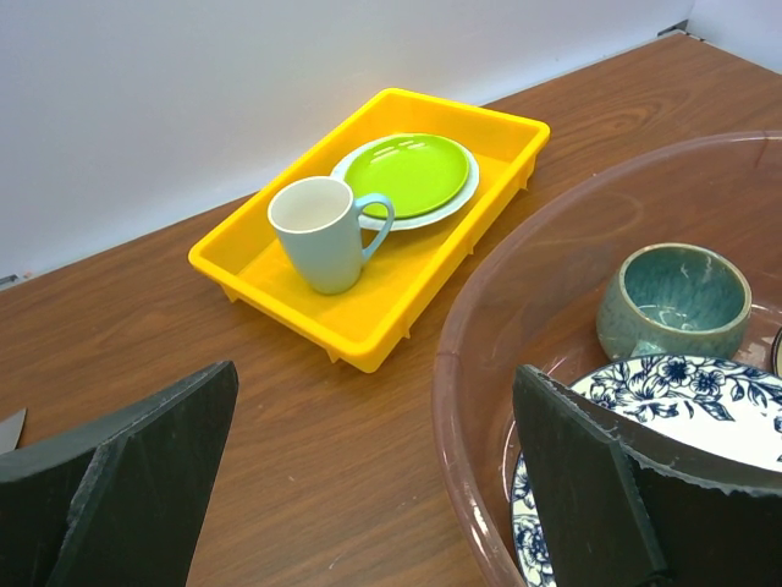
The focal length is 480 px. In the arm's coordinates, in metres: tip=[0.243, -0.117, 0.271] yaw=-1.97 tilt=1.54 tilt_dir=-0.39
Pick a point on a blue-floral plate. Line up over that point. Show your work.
Blue-floral plate: pixel (717, 406)
Where the gripper would land: (438, 559)
Offset right in the image: about 0.194 m
Offset up in the image: about 0.068 m
Image right, in the arm's axes = (cos(yaw), sin(yaw)) = (cos(-1.97), sin(-1.97)) = (-0.389, -0.921)
Image up, in the arm's axes = (-sin(yaw), cos(yaw)) = (0.921, -0.389)
Move = offset right * image right + offset up * image up = 0.194 * (-0.389, -0.921) + 0.068 * (0.921, -0.389) = (-0.013, -0.205) m
New position = tip + move = (0.243, -0.117) + (-0.013, -0.205) = (0.230, -0.322) m
Distance to move = sqrt((-0.013)^2 + (-0.205)^2) = 0.205 m
Lined up to begin with (within 0.02 m)? 0.205 >= 0.02, so no
